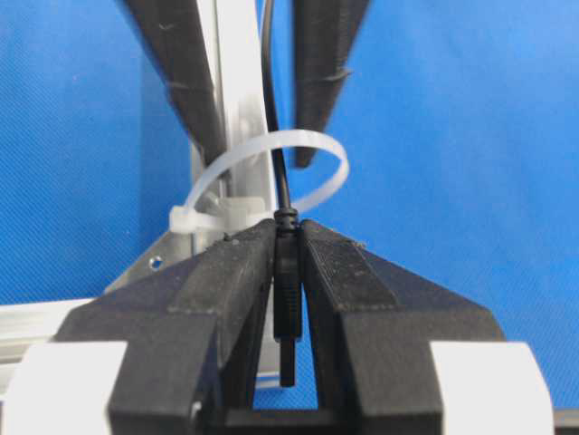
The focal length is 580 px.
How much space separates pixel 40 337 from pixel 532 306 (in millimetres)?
173

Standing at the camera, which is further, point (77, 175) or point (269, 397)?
point (77, 175)

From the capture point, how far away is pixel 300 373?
199 millimetres

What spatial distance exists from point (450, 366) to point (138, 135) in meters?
0.20

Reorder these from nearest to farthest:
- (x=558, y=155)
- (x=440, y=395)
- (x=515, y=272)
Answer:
(x=440, y=395) < (x=515, y=272) < (x=558, y=155)

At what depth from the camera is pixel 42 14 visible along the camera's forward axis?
0.27 m

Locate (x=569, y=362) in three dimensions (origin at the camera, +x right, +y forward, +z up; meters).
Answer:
(0.104, 0.206, -0.054)

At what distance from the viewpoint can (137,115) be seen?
246 millimetres

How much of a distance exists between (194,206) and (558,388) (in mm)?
142

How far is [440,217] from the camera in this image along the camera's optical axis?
0.23 metres

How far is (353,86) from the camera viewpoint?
0.26 m

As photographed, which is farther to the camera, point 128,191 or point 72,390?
point 128,191

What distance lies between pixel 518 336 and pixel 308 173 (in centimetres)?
10.1

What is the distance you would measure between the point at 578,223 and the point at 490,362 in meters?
0.19

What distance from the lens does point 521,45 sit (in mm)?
278

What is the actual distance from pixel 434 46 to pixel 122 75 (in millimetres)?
146

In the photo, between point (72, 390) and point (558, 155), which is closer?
point (72, 390)

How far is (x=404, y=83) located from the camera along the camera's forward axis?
0.860ft

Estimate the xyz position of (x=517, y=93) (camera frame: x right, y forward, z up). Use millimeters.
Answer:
(110, 263, 55)

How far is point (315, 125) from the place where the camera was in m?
0.15

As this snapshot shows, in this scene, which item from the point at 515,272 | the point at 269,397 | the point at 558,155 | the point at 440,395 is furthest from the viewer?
the point at 558,155

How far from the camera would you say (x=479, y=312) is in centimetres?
7.5

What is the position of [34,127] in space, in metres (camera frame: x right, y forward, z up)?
(-0.102, 0.240, 0.036)
